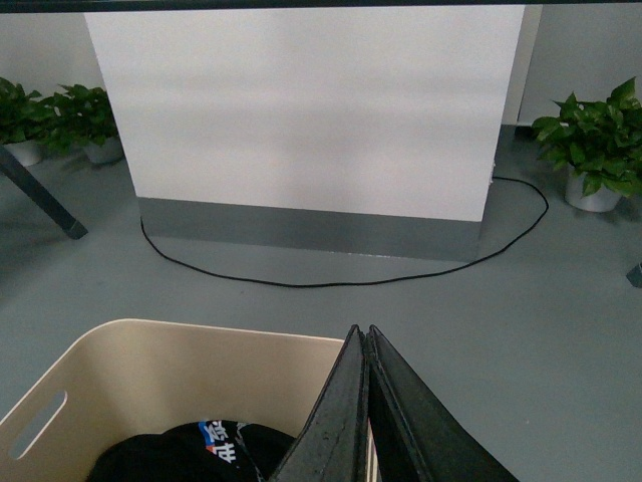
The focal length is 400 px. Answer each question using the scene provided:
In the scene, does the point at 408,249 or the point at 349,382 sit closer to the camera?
the point at 349,382

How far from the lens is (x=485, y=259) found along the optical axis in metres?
1.03

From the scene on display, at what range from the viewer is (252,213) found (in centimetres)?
102.7

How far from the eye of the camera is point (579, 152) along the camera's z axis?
3.897 ft

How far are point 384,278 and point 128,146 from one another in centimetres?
70.4

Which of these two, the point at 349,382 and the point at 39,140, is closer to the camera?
the point at 349,382

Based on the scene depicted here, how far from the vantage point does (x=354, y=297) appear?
0.90 m

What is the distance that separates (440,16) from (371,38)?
12.9cm

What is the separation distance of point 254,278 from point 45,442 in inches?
22.19

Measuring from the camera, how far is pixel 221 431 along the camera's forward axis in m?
0.57

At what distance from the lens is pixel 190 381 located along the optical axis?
1.779ft

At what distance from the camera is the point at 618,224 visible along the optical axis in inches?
46.48

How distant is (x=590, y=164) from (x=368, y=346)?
4.457 feet

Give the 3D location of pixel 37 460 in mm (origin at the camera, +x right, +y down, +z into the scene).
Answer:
(-304, 229, 424)

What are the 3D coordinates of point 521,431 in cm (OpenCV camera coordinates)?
(31.3, 29.1, 62.1)

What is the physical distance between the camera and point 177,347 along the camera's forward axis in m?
0.51

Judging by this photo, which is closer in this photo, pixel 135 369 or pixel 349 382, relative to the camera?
pixel 349 382
